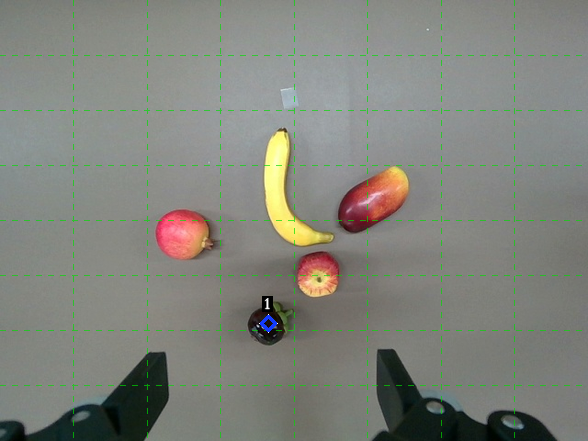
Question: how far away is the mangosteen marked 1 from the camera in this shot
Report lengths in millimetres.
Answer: 547

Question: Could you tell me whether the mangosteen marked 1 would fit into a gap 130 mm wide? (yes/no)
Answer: yes

